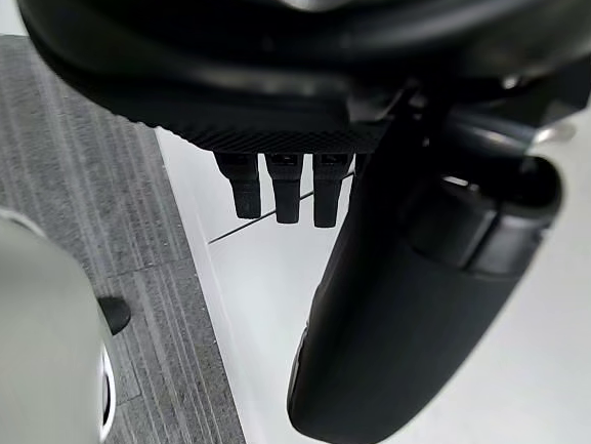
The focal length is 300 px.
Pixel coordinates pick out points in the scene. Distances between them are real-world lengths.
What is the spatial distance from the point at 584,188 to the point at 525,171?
14.0cm

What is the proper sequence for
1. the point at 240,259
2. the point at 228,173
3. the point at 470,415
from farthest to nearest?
the point at 240,259 > the point at 470,415 > the point at 228,173

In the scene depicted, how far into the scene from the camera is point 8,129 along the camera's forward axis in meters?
0.518

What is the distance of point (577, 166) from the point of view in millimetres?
143

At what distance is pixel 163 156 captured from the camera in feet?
2.121

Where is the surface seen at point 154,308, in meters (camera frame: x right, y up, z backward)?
(-0.265, -0.162, -0.578)

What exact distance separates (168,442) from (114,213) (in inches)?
16.87

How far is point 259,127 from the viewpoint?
6.0cm

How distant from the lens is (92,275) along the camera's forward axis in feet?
1.770

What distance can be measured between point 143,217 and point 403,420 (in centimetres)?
62.8

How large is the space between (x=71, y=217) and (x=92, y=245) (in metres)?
0.057

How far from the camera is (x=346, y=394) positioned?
0.059 metres

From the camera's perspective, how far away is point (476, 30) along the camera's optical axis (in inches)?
1.61

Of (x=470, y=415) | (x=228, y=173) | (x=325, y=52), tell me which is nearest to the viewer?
(x=325, y=52)

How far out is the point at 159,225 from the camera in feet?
2.017

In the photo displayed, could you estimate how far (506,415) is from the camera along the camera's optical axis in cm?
18.9

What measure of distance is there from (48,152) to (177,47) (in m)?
0.646

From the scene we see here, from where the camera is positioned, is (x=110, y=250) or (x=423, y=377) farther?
(x=110, y=250)

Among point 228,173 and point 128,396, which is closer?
point 228,173

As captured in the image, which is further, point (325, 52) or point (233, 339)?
point (233, 339)

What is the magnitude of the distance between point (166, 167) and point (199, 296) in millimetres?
272

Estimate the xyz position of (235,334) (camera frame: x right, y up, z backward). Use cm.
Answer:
(-10.8, -20.2, -54.1)

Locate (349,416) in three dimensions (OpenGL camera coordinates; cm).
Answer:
(1.2, -4.2, -6.3)
